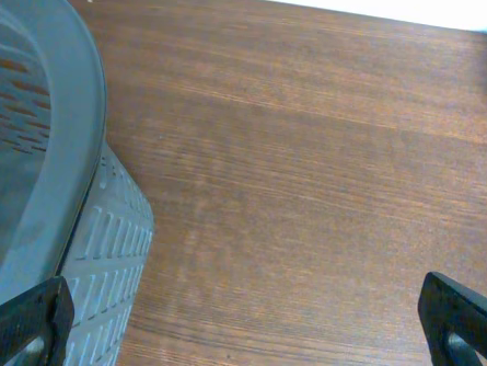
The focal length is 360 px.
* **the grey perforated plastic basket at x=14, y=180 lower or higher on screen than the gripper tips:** higher
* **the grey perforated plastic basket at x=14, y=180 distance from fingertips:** 0.385 m
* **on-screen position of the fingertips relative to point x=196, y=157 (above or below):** below
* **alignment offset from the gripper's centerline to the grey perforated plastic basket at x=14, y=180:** 0.255 m to the left, 0.107 m down
